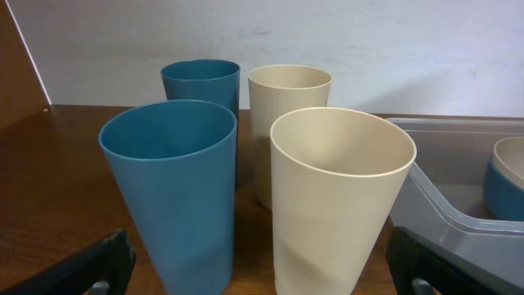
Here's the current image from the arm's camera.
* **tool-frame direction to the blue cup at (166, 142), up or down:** down
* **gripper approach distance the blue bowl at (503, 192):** 180 millimetres
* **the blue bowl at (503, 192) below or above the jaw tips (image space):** above
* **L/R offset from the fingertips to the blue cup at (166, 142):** 82 millimetres left
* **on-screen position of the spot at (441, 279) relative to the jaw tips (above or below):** below
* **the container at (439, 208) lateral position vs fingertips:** 150 millimetres right
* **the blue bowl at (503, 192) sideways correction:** 278 millimetres right
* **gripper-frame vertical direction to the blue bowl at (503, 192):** down
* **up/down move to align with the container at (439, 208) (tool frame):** 71 millimetres down
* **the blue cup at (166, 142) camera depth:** 230 millimetres
